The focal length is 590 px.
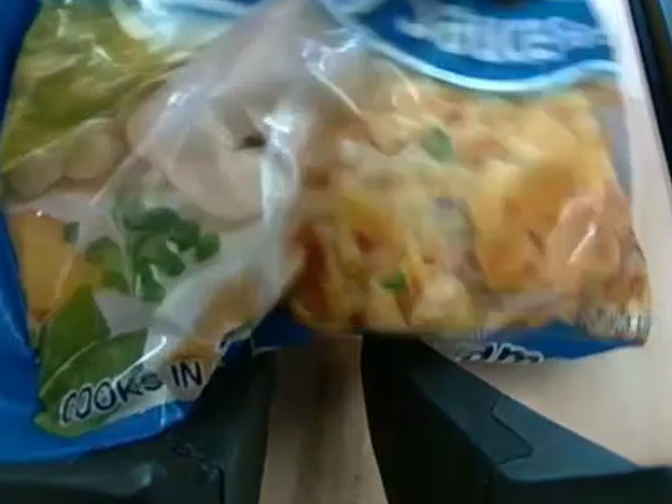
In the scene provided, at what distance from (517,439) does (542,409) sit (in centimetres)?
6.9

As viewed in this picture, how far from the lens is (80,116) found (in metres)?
0.087

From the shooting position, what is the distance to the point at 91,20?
0.307ft

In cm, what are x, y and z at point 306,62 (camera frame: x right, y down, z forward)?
(-0.5, -3.1, 9.5)

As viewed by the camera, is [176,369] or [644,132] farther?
[644,132]

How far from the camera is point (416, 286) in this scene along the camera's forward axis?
91 mm

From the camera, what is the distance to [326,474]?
107mm

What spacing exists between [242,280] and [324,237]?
1.6 centimetres

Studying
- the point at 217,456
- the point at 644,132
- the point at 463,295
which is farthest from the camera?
the point at 644,132

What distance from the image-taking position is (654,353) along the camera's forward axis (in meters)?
0.149

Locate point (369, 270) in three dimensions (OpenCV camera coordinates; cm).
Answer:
(0.5, 0.3, 9.1)

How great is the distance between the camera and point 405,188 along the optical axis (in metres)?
0.094

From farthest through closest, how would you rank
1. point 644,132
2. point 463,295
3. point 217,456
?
1. point 644,132
2. point 463,295
3. point 217,456

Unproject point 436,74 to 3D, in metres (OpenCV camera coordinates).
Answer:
(0.017, -0.030, 0.102)

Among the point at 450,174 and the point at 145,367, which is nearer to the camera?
the point at 145,367

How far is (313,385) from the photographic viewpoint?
0.115 meters

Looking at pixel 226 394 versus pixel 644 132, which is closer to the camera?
pixel 226 394

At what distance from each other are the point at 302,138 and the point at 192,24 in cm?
2.9

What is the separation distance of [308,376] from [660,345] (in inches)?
3.52

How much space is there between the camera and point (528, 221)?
0.325 ft

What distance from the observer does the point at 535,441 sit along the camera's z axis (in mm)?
66

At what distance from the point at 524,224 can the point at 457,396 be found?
1.38 inches
